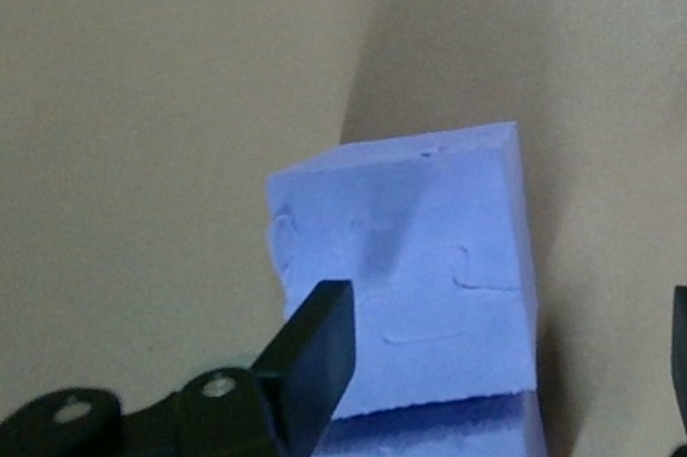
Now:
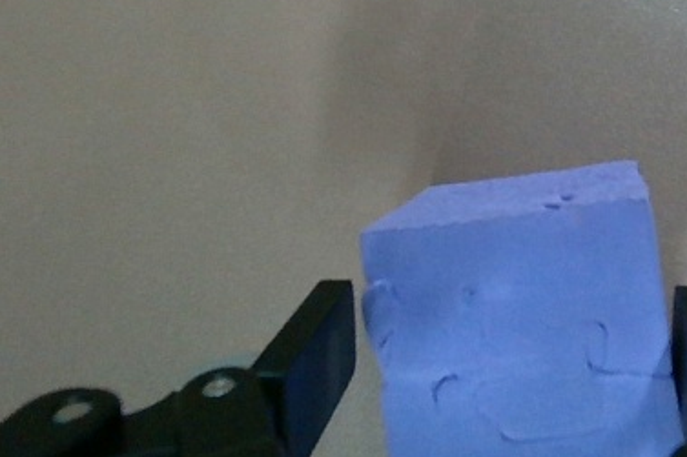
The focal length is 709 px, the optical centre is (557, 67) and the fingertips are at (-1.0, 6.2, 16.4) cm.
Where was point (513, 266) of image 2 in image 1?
[392, 203]
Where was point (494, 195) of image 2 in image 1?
[387, 149]
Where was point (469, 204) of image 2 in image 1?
[361, 155]
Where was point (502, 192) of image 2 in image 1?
[394, 146]
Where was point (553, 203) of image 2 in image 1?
[428, 152]
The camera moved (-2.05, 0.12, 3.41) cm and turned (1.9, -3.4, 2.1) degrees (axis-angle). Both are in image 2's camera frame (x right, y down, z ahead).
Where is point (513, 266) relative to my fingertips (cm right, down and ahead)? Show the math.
Same point in image 1: (392, 203)
Lens distortion: small
Corrected for the turn = (392, 203) rotated by (-1.9, 3.4, -2.1) degrees = (440, 231)
Shift in x = 440 − 513 = -73 px
Pixels from centre = 440 − 557 = -117 px
Depth = (focal length × move right − pixels from centre × move ahead) ÷ shift = (709 × (-2.05) − (-117) × 3.41) ÷ (-73) = (-1453.45 − (-398.97)) ÷ (-73) = -1054.48 ÷ (-73) = 14.4 cm
Right of the camera = (x − centre x) × depth ÷ focal length = (513 − 557) × 14.4 ÷ 709 = -0.9 cm
Down from the camera = (y − centre y) × depth ÷ focal length = (266 − 67) × 14.4 ÷ 709 = 4.0 cm
Offset = (right, down, depth) − fingertips = (-0.9, 4.0, 14.4) − (-1.0, 6.2, 16.4) = (0.1, -2.2, -2.0) cm
Would closing now pinch that exact spot? no
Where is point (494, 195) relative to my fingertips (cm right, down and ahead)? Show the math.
Same point in image 1: (387, 149)
Lens distortion: small
Corrected for the turn = (387, 149) rotated by (-1.9, 3.4, -2.1) degrees = (434, 177)
Shift in x = 434 − 494 = -60 px
Pixels from centre = 434 − 557 = -123 px
Depth = (focal length × move right − pixels from centre × move ahead) ÷ shift = (709 × (-2.05) − (-123) × 3.41) ÷ (-60) = (-1453.45 − (-419.43)) ÷ (-60) = -1034.02 ÷ (-60) = 17.2 cm
Right of the camera = (x − centre x) × depth ÷ focal length = (494 − 557) × 17.2 ÷ 709 = -1.5 cm
Down from the camera = (y − centre y) × depth ÷ focal length = (195 − 67) × 17.2 ÷ 709 = 3.1 cm
Offset = (right, down, depth) − fingertips = (-1.5, 3.1, 17.2) − (-1.0, 6.2, 16.4) = (-0.5, -3.1, 0.8) cm
Would closing now pinch that exact spot? no
